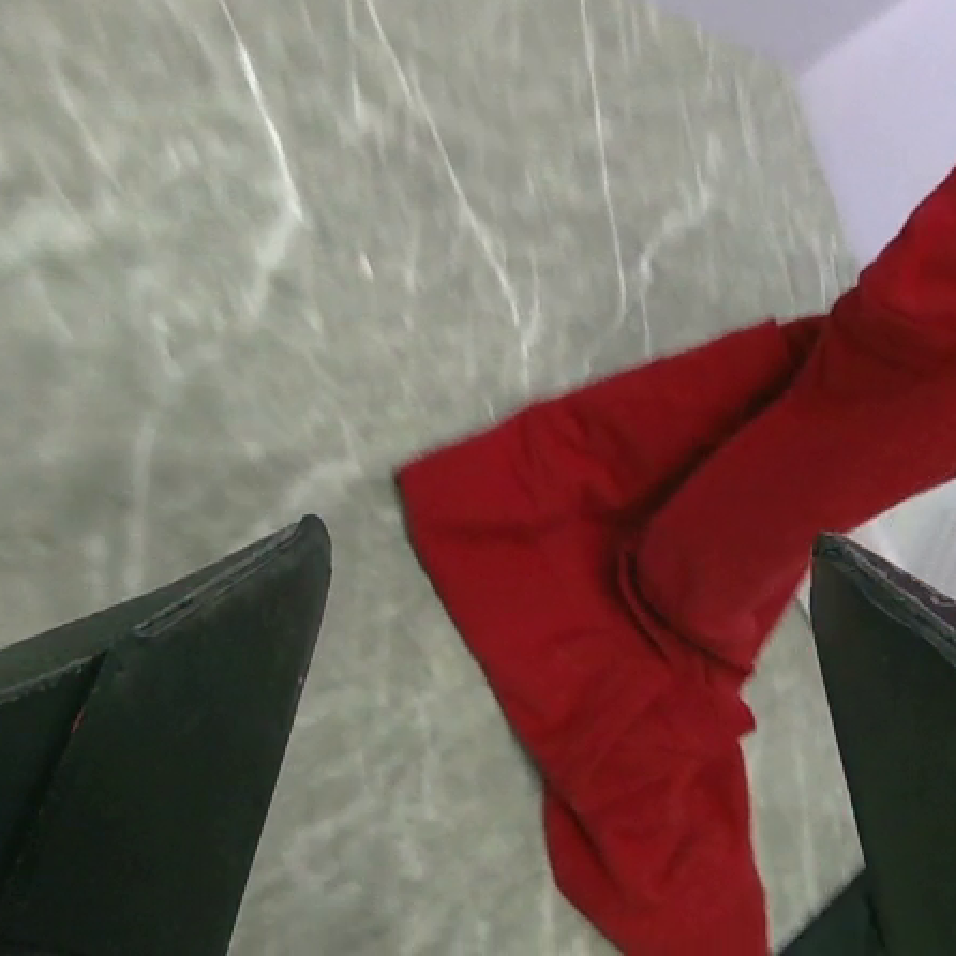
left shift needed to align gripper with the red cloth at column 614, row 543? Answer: no
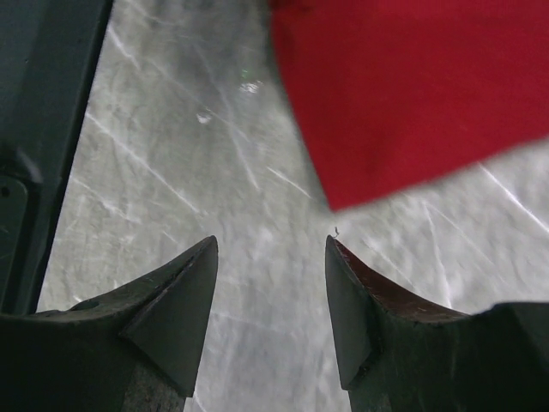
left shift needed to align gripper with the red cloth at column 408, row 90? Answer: no
